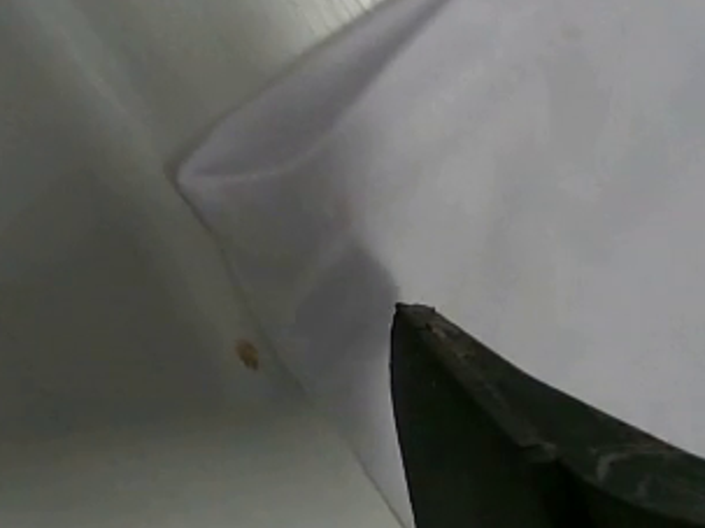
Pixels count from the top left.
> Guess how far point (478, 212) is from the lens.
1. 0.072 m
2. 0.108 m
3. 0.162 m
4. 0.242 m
3. 0.162 m
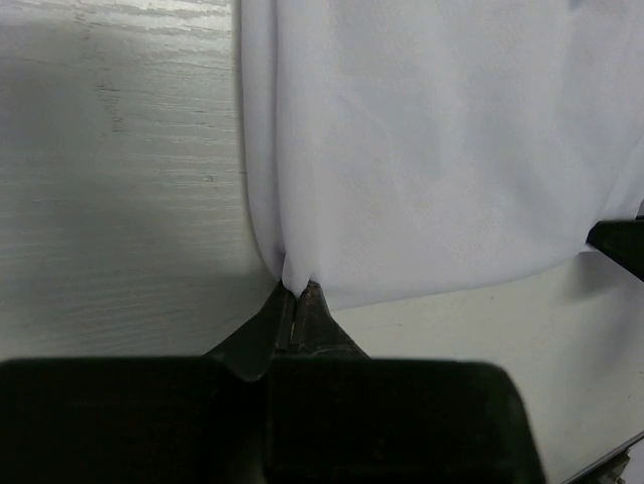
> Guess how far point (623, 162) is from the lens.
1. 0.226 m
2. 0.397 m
1. 0.226 m
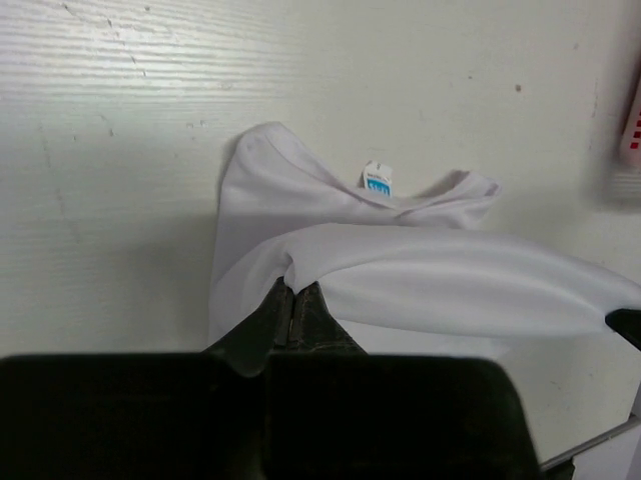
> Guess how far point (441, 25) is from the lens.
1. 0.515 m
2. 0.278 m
2. 0.278 m
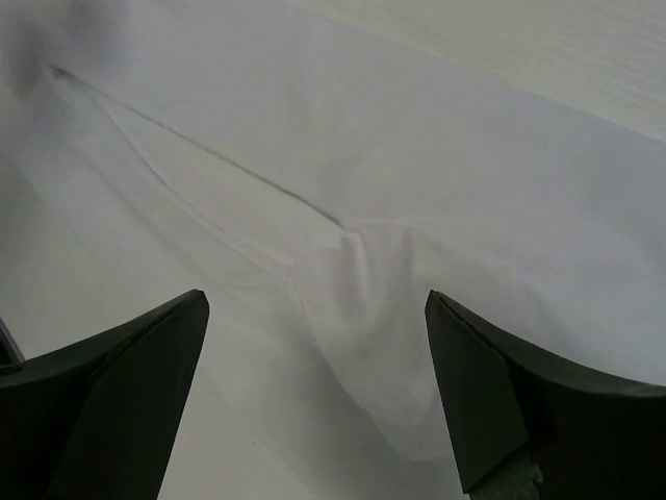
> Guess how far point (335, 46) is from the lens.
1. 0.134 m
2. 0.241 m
2. 0.241 m
